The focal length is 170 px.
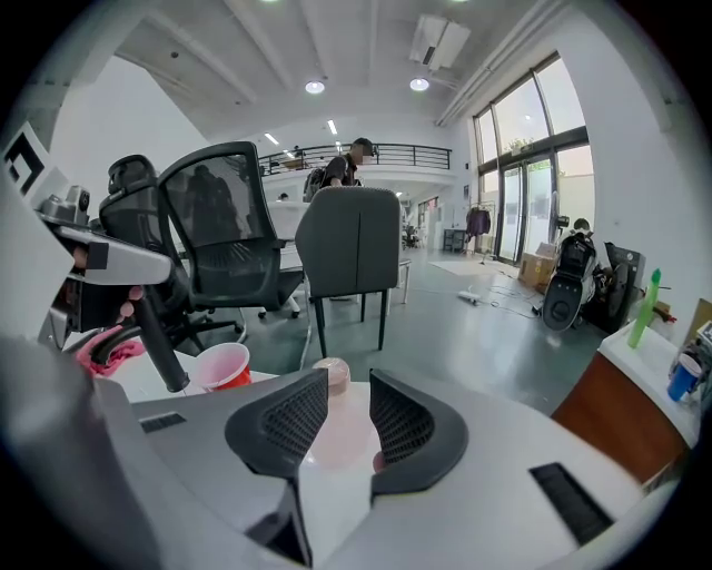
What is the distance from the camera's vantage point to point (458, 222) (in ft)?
13.457

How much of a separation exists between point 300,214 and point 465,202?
15.153 feet

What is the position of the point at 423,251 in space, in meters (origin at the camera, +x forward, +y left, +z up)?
(4.286, -1.861, 0.905)

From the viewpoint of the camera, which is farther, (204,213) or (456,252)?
(456,252)

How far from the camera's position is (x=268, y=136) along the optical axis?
3.829 m

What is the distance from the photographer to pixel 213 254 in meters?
0.568

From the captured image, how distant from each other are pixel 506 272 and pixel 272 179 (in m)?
6.266

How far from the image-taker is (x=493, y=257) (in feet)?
10.601

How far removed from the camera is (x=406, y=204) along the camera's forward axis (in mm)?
4893

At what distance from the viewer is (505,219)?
9.423 feet

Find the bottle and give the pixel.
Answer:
[336,374]

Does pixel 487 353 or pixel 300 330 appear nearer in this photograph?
pixel 487 353

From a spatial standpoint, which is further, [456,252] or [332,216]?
[456,252]

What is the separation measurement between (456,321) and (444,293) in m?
0.554

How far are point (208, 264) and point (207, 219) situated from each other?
0.203 metres

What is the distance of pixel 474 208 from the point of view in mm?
3415

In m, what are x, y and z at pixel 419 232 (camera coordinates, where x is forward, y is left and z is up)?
(5.079, -2.121, 1.693)

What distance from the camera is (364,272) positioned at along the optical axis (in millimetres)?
659
